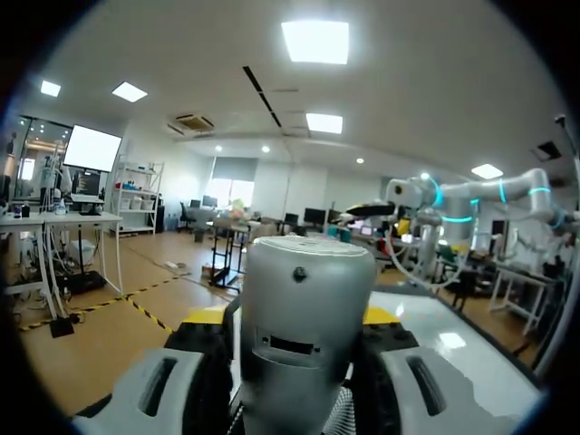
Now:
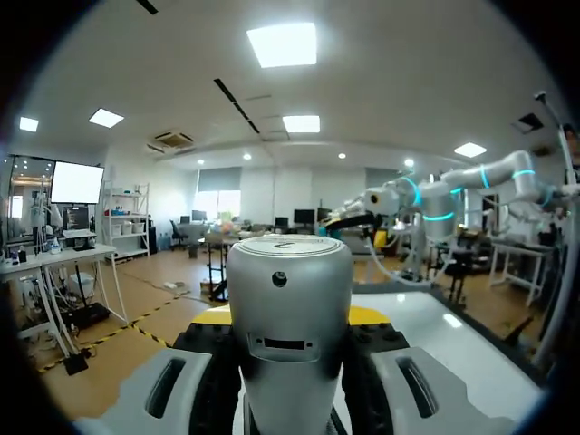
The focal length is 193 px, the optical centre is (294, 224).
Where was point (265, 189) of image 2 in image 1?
[280, 184]
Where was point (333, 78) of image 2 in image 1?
[360, 80]
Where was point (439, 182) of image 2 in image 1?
[461, 185]
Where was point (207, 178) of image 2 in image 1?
[223, 166]
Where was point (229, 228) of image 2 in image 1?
[239, 215]
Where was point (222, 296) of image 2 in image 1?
[222, 282]
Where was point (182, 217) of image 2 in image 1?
[193, 201]
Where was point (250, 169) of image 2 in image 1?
[267, 161]
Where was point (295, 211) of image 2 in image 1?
[306, 210]
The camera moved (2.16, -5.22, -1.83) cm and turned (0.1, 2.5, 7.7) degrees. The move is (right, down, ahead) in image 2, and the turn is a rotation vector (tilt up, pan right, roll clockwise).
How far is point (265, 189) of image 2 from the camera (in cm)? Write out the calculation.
Same point in image 1: (280, 184)
Lens distortion: small
Without the rotation = (280, 184) rotated by (-0.1, -2.5, -7.7) degrees = (266, 187)
Disparity in y = 187 - 189 = -2 px, too small to triangulate
Depth by eye ≈ 508.0 cm
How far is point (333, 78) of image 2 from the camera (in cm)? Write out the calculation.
Same point in image 1: (360, 80)
Lens distortion: too large to triangulate
Depth by eye ≈ 173.6 cm
